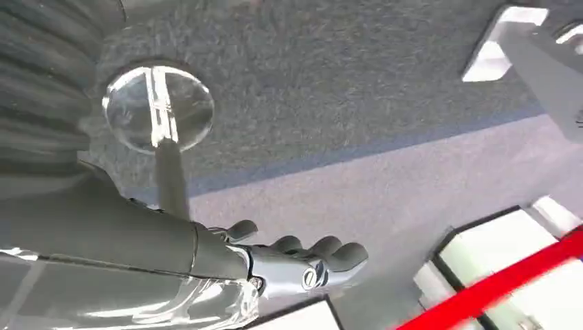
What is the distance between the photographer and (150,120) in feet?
3.095

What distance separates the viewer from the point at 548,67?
1155 mm

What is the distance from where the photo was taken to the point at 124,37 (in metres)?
0.780

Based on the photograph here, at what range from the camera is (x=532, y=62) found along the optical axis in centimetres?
120.9

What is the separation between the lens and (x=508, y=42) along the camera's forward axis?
1.288 m

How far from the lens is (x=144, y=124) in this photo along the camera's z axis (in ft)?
3.089
